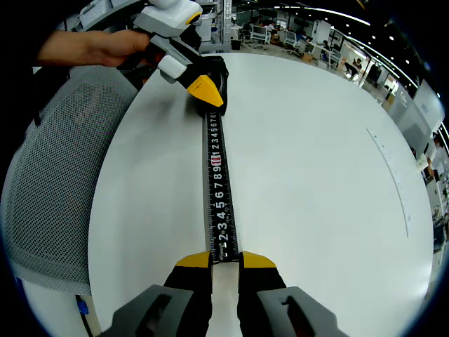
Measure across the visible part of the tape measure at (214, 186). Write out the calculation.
Physical size ≈ 2.2 cm
Edges: (206, 188), (230, 185)
Size in the image = sqrt((230 - 206)^2 + (188 - 185)^2) = 24 px
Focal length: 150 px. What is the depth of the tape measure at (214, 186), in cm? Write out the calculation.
Depth = focal length * physical size / size in the image = 150 * 2.2 / 24 = 13.8 cm
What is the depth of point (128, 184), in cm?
16.1
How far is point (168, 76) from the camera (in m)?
0.152
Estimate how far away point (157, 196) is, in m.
0.155
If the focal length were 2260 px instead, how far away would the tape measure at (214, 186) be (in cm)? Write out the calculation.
Depth = focal length * physical size / size in the image = 2260 * 2.2 / 24 = 207.2 cm
